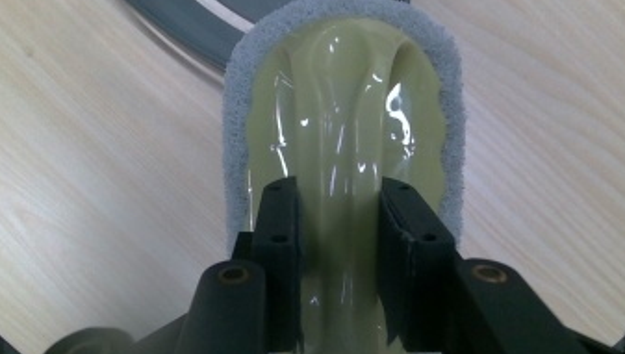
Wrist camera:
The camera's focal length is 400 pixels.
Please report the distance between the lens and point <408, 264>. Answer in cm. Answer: The camera is 7.8 centimeters from point <408, 264>.
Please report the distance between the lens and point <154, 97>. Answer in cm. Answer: The camera is 24.7 centimeters from point <154, 97>.
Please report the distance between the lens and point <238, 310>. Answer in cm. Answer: The camera is 6.1 centimeters from point <238, 310>.
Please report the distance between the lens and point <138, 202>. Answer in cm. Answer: The camera is 25.0 centimeters from point <138, 202>.
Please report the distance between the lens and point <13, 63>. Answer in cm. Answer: The camera is 24.3 centimeters from point <13, 63>.
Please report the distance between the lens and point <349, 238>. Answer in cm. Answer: The camera is 9.9 centimeters from point <349, 238>.
